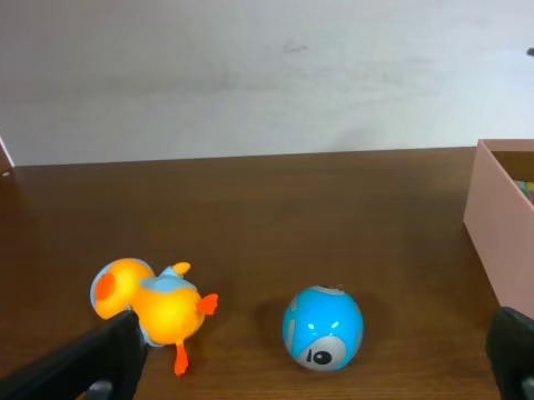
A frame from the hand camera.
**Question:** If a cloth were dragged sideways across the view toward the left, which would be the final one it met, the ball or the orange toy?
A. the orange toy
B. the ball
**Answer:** A

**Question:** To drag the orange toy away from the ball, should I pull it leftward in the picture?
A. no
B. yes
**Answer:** B

